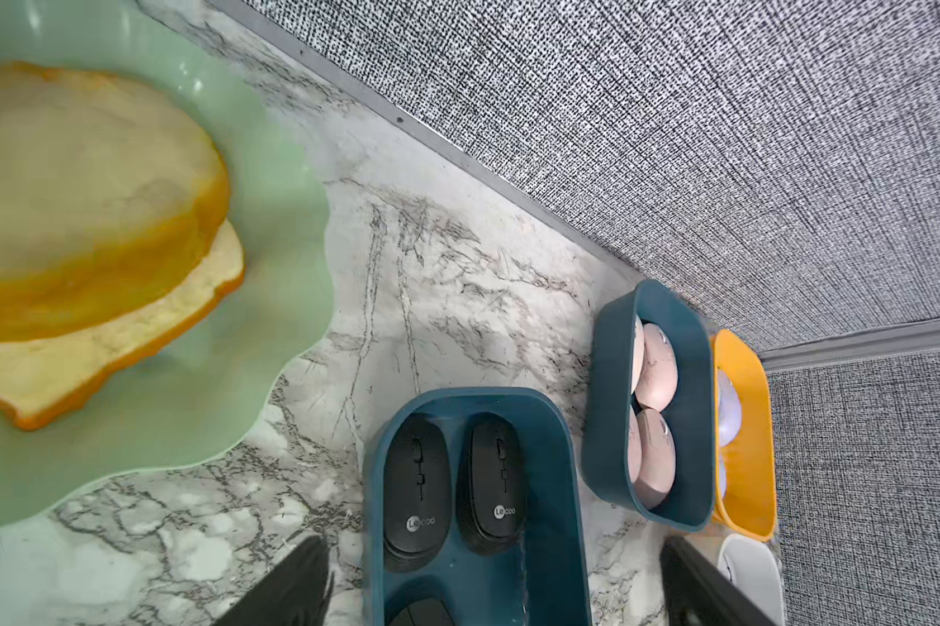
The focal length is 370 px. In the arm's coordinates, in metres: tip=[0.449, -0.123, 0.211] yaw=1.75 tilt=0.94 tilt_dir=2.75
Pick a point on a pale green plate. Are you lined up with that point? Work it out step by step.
Pale green plate: at (175, 408)
Going straight down, the gripper lands at: (309, 493)
Gap right in the picture ≈ -0.076 m
Gap up in the picture ≈ 0.044 m
Picture right, in the arm's axes = (cos(yaw), sin(yaw)) = (cos(1.75), sin(1.75)) = (-0.178, 0.984)
Picture up, in the arm's axes = (-sin(yaw), cos(yaw)) = (-0.984, -0.178)
Move = gap right * picture right + gap up * picture up = -0.076 * (-0.178, 0.984) + 0.044 * (-0.984, -0.178) = (-0.030, -0.083) m
Goal = tip + move = (0.449, -0.123) + (-0.030, -0.083) = (0.419, -0.206) m
Distance to move = sqrt((-0.030)^2 + (-0.083)^2) = 0.088 m
Lined up (within 0.02 m)? 0.088 >= 0.02, so no
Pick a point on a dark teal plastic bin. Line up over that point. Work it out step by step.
Dark teal plastic bin: at (652, 303)
Going straight down, the gripper lands at: (309, 493)
Gap right in the picture ≈ 0.346 m
Gap up in the picture ≈ 0.184 m
Picture right, in the arm's axes = (cos(yaw), sin(yaw)) = (cos(1.75), sin(1.75)) = (-0.178, 0.984)
Picture up, in the arm's axes = (-sin(yaw), cos(yaw)) = (-0.984, -0.178)
Move = gap right * picture right + gap up * picture up = 0.346 * (-0.178, 0.984) + 0.184 * (-0.984, -0.178) = (-0.243, 0.308) m
Goal = tip + move = (0.449, -0.123) + (-0.243, 0.308) = (0.206, 0.185) m
Distance to move = sqrt((-0.243)^2 + 0.308^2) = 0.392 m
Lined up to begin with (within 0.02 m)? 0.392 >= 0.02, so no
